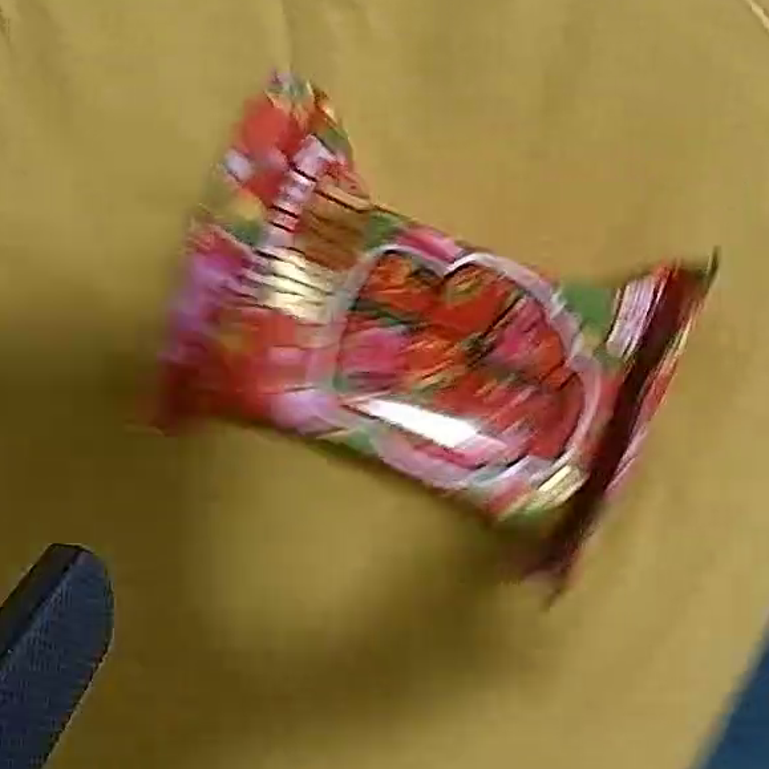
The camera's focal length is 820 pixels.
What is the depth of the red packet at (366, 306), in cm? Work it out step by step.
Real size ~ 12.6 cm
Edge pixels: (191, 231), (646, 428)
Apparent size = sqrt((646 - 191)**2 + (428 - 231)**2) = 496 px
Depth = focal length * real size / apparent size = 820 * 12.6 / 496 = 20.8 cm
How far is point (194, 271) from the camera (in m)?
0.193
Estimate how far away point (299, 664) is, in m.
0.209
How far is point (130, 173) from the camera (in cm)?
19.2
